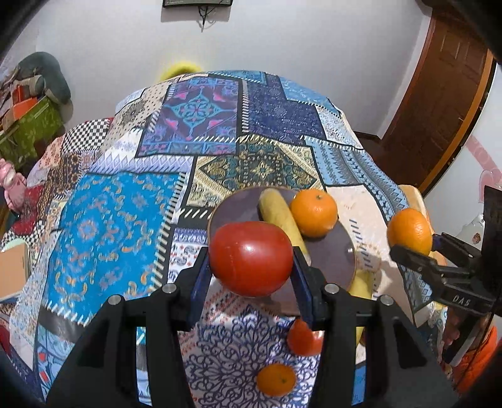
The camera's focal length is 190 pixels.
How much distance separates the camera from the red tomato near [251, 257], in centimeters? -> It's about 9.2 centimeters away.
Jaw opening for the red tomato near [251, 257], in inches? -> Best guess: 1.8 inches.
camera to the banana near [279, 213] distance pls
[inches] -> Roughly 9.0 inches from the viewpoint.
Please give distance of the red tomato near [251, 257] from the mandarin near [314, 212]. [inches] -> Somewhere around 6.2 inches.
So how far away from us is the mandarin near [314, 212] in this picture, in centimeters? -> 22.9 centimeters from the camera.
